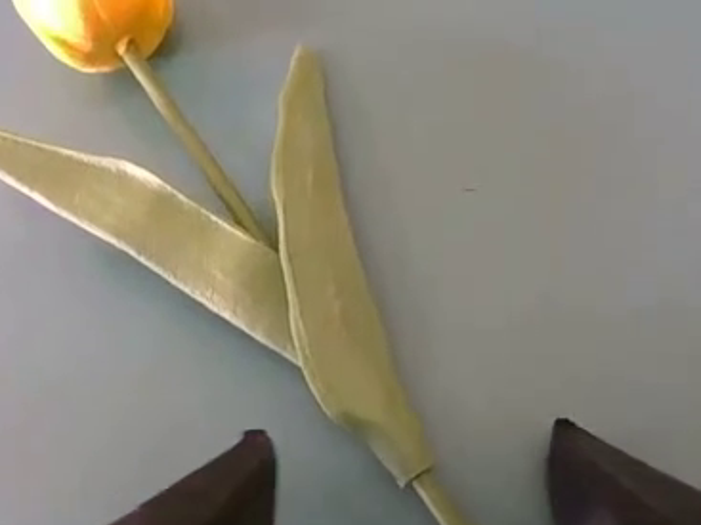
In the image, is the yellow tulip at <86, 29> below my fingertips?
No.
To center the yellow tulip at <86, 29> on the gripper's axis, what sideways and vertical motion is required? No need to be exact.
Move the gripper 0.07 m to the left and 0.08 m up.
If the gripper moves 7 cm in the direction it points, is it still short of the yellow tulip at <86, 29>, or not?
No.
